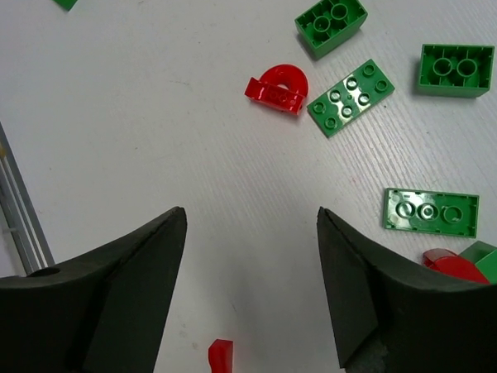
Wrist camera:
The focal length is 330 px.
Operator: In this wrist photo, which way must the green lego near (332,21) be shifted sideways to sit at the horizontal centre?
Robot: left
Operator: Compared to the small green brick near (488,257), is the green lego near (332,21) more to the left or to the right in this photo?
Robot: left
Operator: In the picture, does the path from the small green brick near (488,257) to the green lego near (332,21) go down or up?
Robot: up
